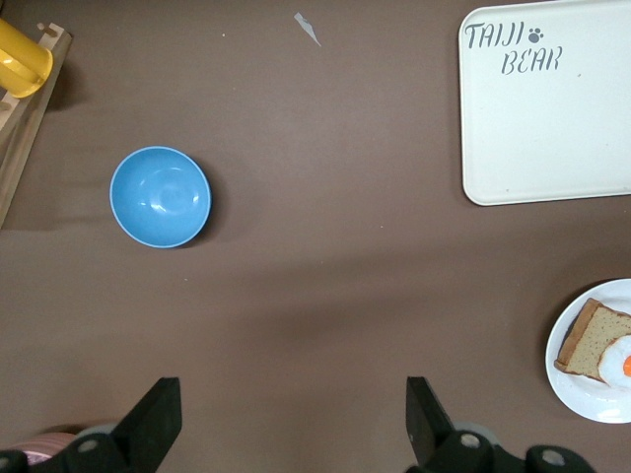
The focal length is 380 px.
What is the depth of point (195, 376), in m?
0.59
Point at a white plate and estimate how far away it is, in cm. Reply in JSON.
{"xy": [601, 403], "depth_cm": 57.0}
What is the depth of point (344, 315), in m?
0.58
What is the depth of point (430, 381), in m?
0.59
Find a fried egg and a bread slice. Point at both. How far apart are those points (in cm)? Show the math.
Fried egg: at (614, 365), depth ≈ 55.2 cm
Bread slice: at (598, 324), depth ≈ 53.5 cm
Gap across the image ≈ 7.2 cm
Depth gap = 55.2 - 53.5 = 1.7 cm
Total distance = sqrt(gap across the image^2 + depth gap^2) = sqrt(7.2^2 + 1.7^2) = 7.4 cm
